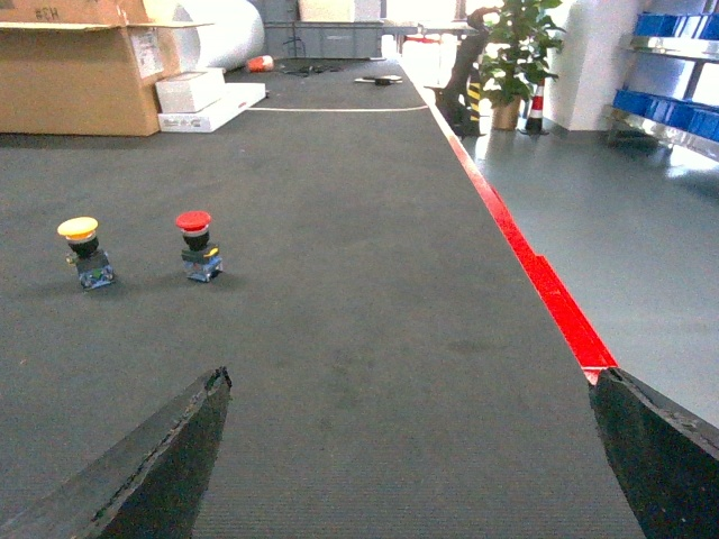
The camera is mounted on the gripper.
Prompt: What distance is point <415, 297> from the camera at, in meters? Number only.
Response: 0.52

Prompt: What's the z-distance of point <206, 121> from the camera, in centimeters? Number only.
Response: 117

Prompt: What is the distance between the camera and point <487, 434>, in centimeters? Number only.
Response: 35

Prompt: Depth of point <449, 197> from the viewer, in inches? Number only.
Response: 32

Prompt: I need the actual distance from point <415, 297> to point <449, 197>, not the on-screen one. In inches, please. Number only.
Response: 14

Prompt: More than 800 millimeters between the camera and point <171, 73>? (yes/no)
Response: yes

